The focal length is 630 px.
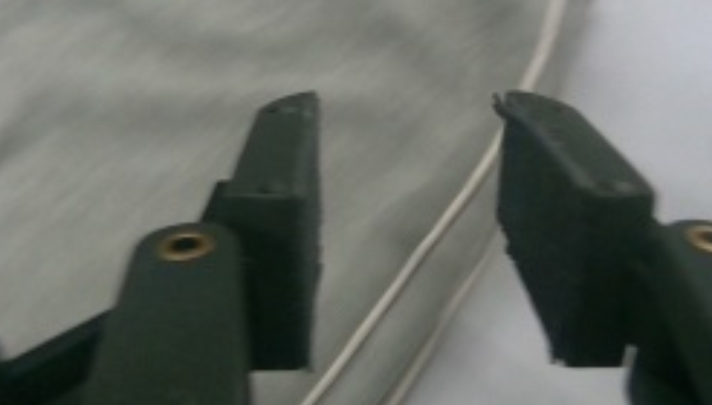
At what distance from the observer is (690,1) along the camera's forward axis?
19.0 centimetres

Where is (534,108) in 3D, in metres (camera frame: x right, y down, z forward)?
(0.028, -0.015, 0.098)

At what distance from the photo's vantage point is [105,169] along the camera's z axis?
179mm

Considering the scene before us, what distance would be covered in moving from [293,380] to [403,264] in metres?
0.035

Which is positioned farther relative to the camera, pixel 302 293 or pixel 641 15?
pixel 641 15

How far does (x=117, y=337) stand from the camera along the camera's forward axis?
6.2 cm

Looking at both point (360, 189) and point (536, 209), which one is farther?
point (360, 189)

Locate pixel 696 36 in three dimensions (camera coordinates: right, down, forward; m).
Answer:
(0.102, -0.050, 0.183)

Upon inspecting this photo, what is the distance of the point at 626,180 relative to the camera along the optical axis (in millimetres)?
76

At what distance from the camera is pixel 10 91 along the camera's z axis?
208 mm

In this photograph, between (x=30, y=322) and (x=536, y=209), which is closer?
(x=536, y=209)

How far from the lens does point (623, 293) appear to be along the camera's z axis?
0.077 metres

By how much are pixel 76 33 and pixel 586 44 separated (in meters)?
0.169

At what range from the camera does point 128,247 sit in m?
0.164

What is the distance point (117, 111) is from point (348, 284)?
9.5 cm

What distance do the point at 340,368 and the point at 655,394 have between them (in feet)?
0.245

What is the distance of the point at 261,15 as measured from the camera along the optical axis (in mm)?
189
